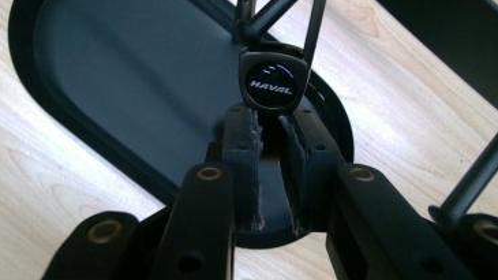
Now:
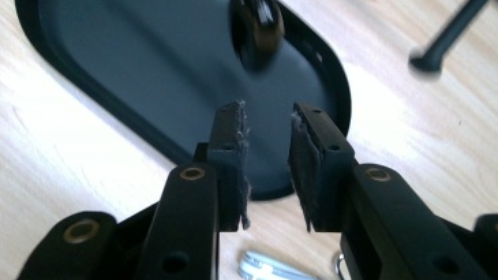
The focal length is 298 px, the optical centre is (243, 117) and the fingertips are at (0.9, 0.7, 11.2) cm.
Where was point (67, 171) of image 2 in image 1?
[65, 214]
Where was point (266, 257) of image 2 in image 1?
out of view
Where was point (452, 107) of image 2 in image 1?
[454, 145]
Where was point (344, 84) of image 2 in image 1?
[345, 120]
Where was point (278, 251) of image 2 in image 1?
out of view
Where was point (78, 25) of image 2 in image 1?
[74, 63]
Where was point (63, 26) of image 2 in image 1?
[59, 64]
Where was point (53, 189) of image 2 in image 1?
[51, 232]
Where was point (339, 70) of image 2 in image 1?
[339, 107]
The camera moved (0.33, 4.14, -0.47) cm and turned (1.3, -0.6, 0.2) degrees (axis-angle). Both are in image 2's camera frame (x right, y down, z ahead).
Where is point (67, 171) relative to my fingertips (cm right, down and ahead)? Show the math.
Same point in image 1: (65, 214)
Lens distortion: small
Without the rotation = (65, 214) rotated by (-1.3, 0.6, -0.2) degrees = (68, 222)
Disparity in y = 222 - 171 = 51 px
Pixels from centre = 222 - 117 = 105 px
Depth = (focal length · move down - pixels from centre · move ahead) / disparity = (298 · 4.14 - 105 · (-0.47)) / 51 = (1233.72 - (-49.35)) / 51 = 1283.07 / 51 = 25.2 cm
Right of the camera ≈ -15.1 cm
Down from the camera ≈ 4.6 cm
Offset = (right, down, depth) - fingertips = (-15.1, 4.6, 25.2) - (0.9, 0.7, 11.2) = (-16.0, 3.9, 14.0) cm
If I closed now, would that point be between the fingertips? no
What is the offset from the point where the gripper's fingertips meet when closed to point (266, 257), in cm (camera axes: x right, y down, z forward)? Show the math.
Same point in image 1: out of view, so can't triangulate
Estimated depth ≈ 26.2 cm
Right of the camera = (x - centre x) · depth / focal length = (266 - 243) · 26.2 / 298 = 2.0 cm
Down from the camera = (y - centre y) · depth / focal length = (257 - 117) · 26.2 / 298 = 12.3 cm
Offset = (right, down, depth) - fingertips = (2.0, 12.3, 26.2) - (0.9, 0.7, 11.2) = (1.1, 11.6, 15.0) cm
If I closed now, would that point be between the fingertips? no
